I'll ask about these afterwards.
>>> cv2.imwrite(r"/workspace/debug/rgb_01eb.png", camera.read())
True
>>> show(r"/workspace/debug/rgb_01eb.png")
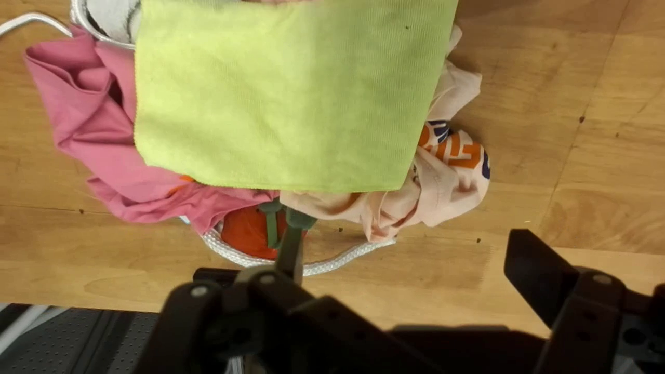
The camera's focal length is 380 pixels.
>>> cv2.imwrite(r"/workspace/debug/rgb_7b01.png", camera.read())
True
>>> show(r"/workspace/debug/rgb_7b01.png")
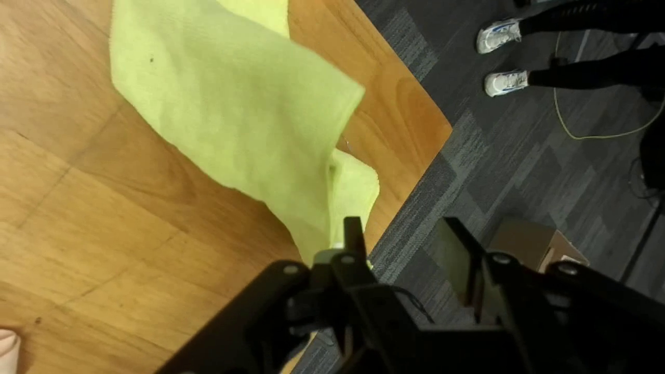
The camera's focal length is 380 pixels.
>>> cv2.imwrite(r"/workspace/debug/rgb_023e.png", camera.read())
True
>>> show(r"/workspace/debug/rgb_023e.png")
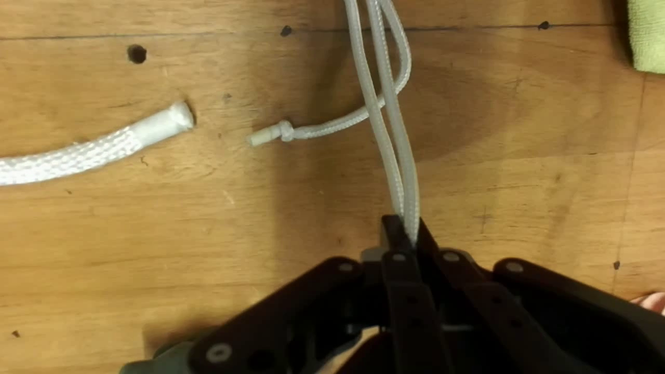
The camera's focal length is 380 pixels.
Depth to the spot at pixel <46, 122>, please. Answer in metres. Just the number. 0.201
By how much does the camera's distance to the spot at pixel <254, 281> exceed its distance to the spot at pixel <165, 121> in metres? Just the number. 0.039
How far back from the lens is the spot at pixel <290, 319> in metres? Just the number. 0.096
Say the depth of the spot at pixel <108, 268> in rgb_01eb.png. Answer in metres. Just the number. 0.480
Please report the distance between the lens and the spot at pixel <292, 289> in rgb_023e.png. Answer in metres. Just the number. 0.109
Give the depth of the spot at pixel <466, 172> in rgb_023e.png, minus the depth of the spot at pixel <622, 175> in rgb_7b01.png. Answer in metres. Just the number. -2.086
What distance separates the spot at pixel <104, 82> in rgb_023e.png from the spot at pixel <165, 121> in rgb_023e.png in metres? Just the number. 0.038
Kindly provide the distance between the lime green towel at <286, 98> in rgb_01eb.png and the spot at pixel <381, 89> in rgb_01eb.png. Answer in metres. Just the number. 0.074
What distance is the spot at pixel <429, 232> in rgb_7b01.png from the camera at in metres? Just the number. 1.673
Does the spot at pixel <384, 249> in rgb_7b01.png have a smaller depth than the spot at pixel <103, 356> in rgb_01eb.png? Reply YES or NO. NO
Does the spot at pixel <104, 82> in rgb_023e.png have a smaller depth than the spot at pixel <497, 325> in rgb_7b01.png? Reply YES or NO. NO
